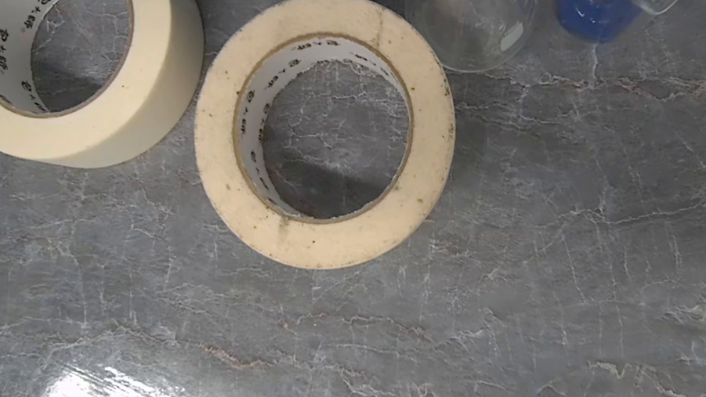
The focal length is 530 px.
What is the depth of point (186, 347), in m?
0.26
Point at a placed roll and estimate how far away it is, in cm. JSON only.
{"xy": [313, 30], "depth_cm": 24.3}
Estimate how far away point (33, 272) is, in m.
0.27
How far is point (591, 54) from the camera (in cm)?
26.9
